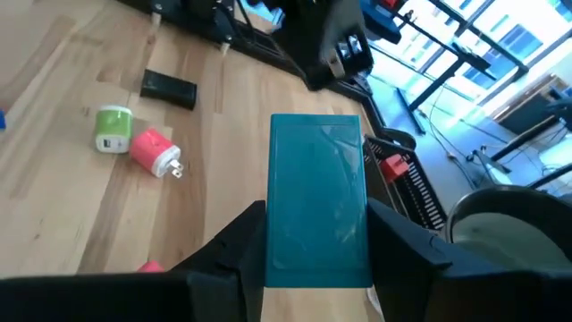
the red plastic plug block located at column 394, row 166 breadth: 30 millimetres.
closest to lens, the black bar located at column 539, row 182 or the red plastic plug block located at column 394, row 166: The red plastic plug block.
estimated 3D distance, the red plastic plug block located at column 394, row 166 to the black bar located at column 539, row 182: 3180 millimetres.
